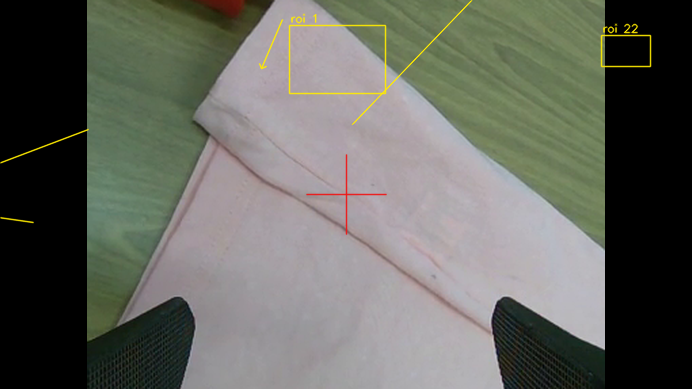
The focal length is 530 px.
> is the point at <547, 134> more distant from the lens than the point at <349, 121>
Yes
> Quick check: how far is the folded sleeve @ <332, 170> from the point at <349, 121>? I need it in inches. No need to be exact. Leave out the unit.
1
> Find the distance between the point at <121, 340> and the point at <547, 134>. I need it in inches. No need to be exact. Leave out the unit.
12
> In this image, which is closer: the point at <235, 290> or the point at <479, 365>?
point at <235, 290>
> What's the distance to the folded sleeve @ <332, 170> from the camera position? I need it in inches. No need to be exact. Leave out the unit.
10
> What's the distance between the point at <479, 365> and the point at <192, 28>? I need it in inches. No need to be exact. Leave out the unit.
9
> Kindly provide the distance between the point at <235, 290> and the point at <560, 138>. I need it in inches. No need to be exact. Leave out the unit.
9
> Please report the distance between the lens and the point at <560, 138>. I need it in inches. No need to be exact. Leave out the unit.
13
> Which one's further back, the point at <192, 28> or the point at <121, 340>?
point at <192, 28>
